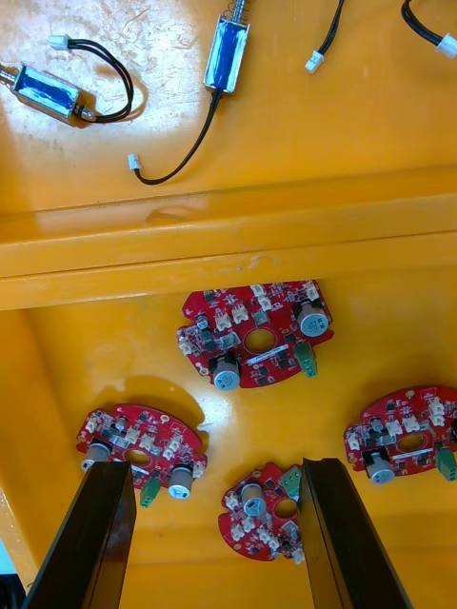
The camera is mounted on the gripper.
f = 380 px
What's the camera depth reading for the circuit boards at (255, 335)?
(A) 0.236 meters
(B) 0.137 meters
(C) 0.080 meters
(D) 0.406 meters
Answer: A
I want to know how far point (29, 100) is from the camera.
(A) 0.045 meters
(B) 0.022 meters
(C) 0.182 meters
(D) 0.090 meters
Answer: C
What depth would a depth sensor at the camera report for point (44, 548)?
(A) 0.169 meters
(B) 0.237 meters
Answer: B
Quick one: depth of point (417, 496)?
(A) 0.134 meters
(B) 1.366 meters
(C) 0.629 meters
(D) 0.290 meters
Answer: D
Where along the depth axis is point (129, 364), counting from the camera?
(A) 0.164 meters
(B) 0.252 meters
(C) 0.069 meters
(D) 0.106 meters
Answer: B
